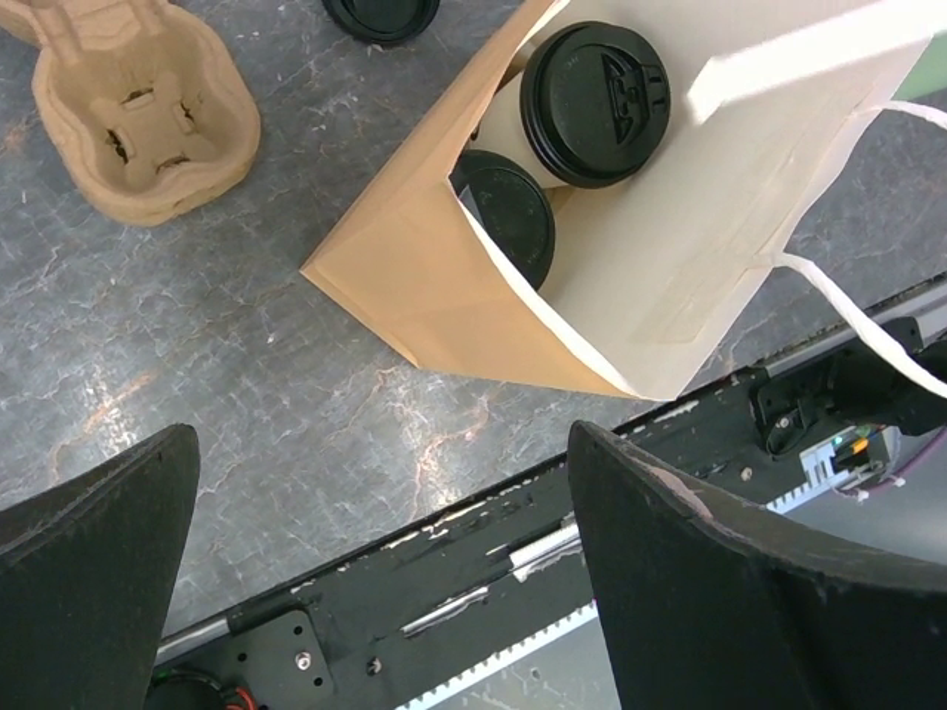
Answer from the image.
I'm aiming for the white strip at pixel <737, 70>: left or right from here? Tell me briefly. The white strip at pixel <737, 70>? right.
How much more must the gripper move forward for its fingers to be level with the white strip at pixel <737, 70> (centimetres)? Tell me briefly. Roughly 24.3cm ahead of the tips.
